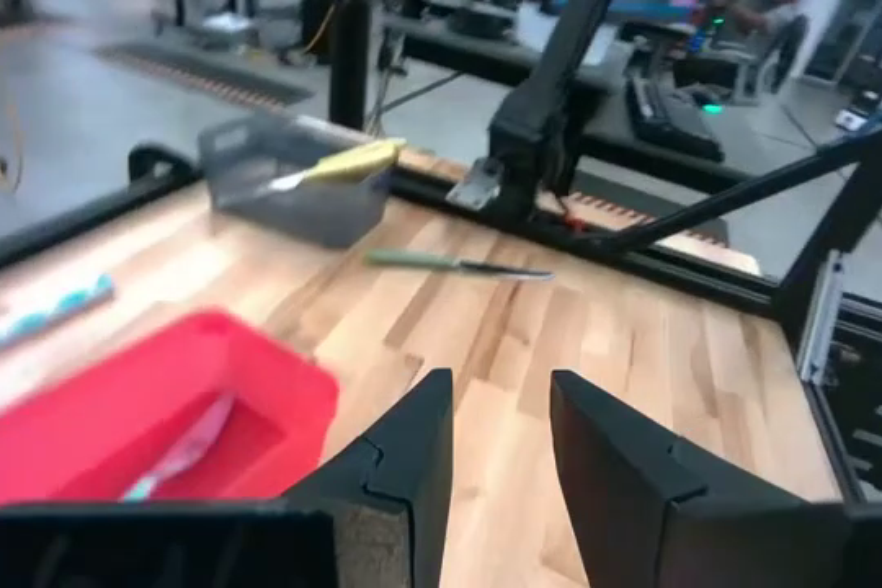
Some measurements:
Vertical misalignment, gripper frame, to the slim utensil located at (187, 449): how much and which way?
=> 13.9 centimeters down
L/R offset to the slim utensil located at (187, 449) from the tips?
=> 17.3 centimeters to the left
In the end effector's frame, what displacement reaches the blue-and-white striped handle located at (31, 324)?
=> 33.6 centimeters to the left, 10.0 centimeters down, 27.3 centimeters forward
